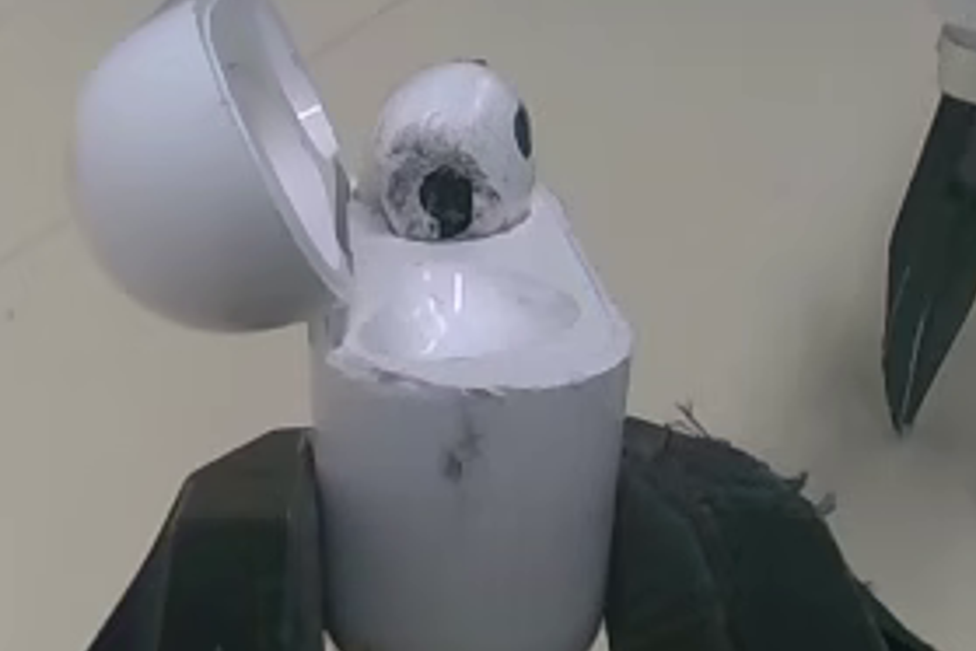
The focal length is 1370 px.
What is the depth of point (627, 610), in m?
0.085
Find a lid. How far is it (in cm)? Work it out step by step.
Pixel: (204, 173)
Edges: (139, 29), (276, 324)
Size in the image = sqrt((276 - 139)^2 + (324 - 29)^2) = 325 px
True size ≈ 2.0 cm
Distance = focal length * true size / size in the image = 1370 * 2.0 / 325 = 8.4 cm
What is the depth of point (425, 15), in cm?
53.0
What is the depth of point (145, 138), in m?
0.080
